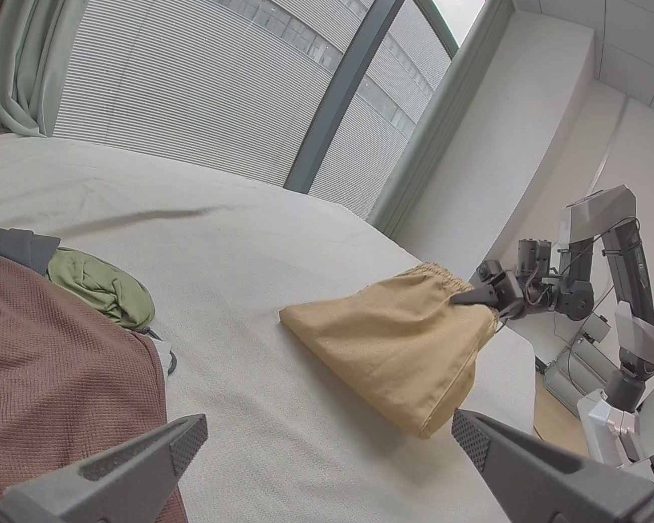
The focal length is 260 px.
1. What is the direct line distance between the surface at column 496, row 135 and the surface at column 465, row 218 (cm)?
76.3 cm
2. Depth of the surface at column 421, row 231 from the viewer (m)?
2.227 m
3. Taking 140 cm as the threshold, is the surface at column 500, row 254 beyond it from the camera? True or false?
True
